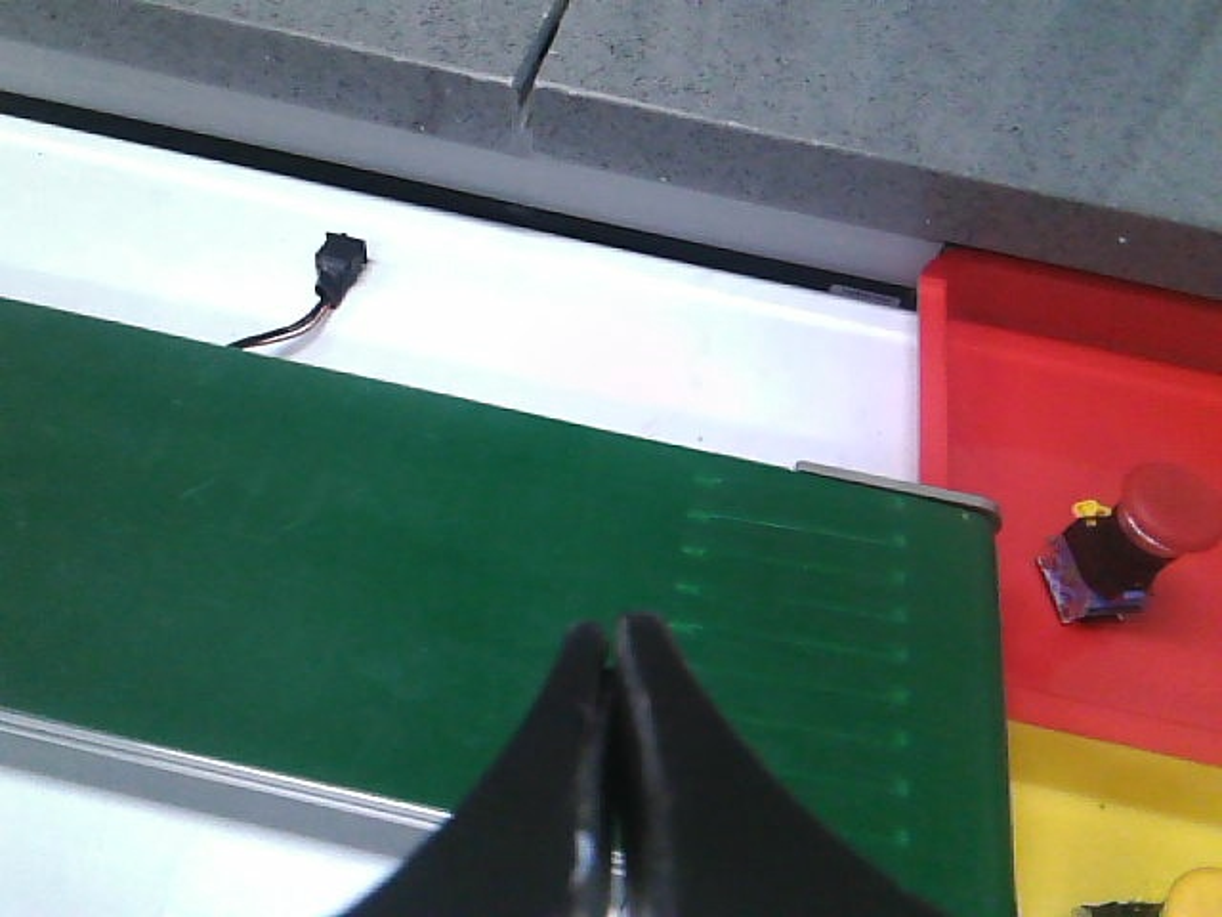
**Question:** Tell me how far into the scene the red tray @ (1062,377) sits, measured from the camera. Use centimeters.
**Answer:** about 48.8 cm

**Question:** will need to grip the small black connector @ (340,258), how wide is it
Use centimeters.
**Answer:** about 2.3 cm

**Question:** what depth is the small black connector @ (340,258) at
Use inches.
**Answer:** about 18.9 in

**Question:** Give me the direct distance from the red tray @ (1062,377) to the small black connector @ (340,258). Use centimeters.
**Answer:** about 37.7 cm

